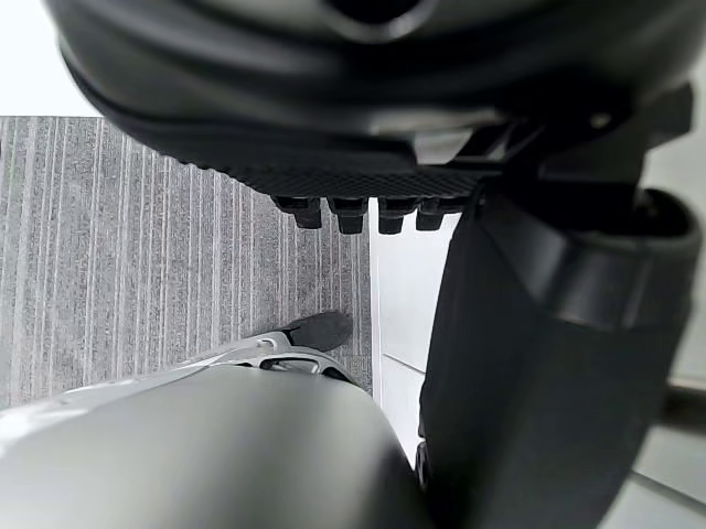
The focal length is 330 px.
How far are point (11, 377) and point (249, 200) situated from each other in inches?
18.47

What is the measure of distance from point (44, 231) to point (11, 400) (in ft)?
0.895

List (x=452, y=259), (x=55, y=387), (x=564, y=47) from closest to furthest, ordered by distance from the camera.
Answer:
1. (x=564, y=47)
2. (x=452, y=259)
3. (x=55, y=387)

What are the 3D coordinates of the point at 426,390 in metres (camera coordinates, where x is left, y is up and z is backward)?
(-0.013, -0.025, -0.074)

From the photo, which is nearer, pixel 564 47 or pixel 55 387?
pixel 564 47

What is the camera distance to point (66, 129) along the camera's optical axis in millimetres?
548

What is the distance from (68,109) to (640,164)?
80.4 cm

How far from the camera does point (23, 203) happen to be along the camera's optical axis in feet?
1.723

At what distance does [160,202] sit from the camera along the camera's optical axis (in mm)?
563

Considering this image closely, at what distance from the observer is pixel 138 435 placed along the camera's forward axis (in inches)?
2.72

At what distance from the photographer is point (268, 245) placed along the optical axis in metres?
0.587

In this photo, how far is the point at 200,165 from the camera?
64 millimetres

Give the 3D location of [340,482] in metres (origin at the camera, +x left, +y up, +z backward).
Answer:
(0.006, -0.043, -0.070)

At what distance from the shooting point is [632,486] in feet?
0.373

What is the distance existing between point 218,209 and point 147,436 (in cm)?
57.6

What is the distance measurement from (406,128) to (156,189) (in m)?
0.649

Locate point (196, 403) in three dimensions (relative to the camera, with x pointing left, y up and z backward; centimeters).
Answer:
(4.2, -3.0, -8.0)

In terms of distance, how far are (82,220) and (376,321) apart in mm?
523

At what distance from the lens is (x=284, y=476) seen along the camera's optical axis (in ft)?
0.220

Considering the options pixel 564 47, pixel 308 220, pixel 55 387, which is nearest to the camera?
pixel 564 47

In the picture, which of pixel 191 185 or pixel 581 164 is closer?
pixel 581 164

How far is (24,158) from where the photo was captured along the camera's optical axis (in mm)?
531

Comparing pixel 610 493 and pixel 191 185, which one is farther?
pixel 191 185
